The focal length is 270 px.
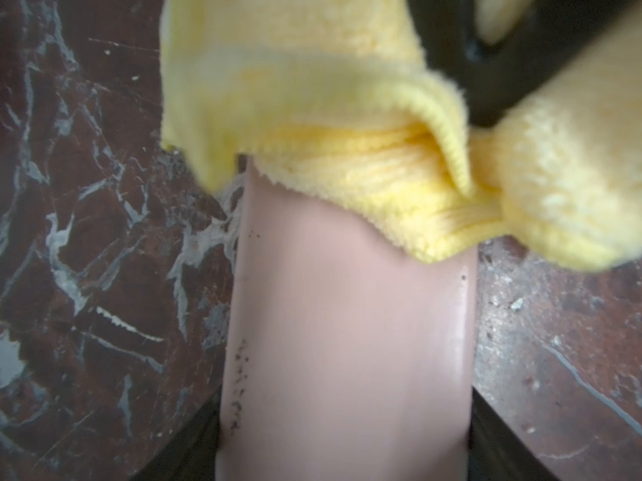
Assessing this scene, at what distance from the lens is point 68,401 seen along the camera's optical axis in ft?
0.396

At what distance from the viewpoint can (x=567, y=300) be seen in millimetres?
90

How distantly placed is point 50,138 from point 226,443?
145 millimetres

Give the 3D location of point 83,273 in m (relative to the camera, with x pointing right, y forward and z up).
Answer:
(-0.100, 0.124, -0.013)

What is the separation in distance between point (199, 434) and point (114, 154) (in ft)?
0.369

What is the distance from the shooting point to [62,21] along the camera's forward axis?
5.33 inches

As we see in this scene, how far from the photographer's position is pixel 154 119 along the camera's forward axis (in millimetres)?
123

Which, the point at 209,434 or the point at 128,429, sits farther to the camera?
the point at 128,429

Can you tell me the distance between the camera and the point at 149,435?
0.114 metres

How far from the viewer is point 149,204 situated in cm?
12.1

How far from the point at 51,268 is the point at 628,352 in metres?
0.228

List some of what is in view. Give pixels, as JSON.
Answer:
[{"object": "pink case", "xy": [347, 333]}]

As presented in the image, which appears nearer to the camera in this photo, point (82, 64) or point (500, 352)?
point (500, 352)

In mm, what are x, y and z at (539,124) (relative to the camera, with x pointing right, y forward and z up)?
(42, 48, 21)

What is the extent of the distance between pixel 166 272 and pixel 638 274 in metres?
0.179

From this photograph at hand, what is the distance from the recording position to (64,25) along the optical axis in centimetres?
13.5

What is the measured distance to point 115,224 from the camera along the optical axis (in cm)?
12.3

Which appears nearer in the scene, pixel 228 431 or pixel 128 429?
pixel 228 431
